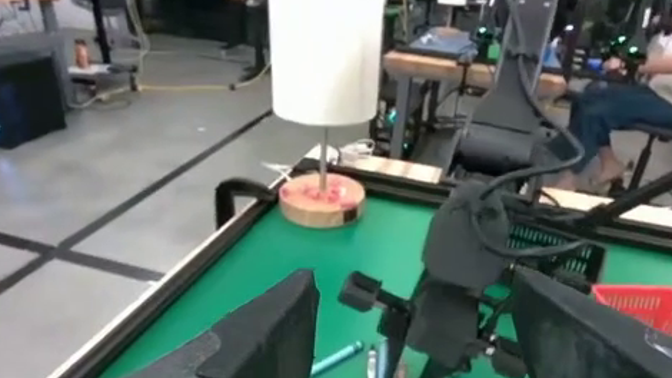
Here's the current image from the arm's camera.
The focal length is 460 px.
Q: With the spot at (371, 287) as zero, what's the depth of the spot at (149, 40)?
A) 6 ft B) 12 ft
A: B
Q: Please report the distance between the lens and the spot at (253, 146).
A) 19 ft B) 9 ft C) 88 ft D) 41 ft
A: B
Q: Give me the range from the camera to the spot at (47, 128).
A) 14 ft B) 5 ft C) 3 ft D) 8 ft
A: D
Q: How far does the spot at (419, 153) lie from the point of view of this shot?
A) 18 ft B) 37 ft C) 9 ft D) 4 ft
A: C
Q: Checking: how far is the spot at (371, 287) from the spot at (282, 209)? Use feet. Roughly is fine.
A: 1 ft
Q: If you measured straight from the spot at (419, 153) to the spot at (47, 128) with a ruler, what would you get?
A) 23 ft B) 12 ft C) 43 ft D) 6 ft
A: D
